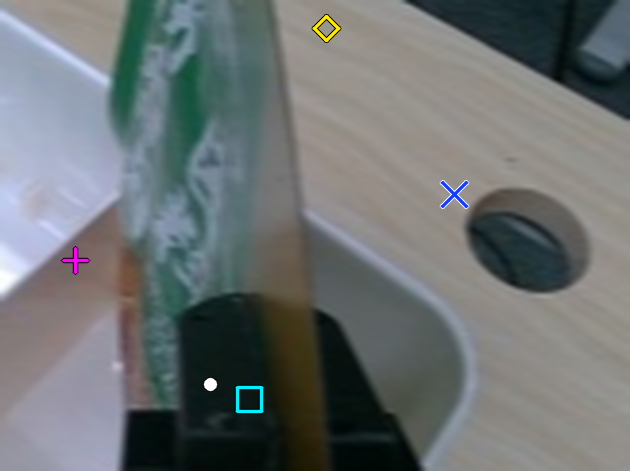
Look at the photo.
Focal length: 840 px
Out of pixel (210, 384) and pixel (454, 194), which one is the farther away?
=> Pixel (454, 194) is further.
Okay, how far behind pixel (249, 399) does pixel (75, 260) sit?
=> Close to 17.1 centimeters.
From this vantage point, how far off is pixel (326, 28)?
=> The camera is 40.0 centimeters from pixel (326, 28).
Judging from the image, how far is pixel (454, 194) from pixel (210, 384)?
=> Best guess: 28.6 centimeters.
